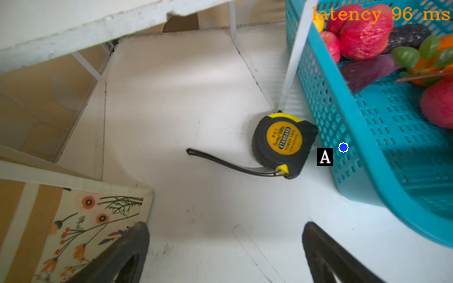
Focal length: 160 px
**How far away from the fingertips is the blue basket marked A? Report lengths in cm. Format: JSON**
{"value_cm": 14}

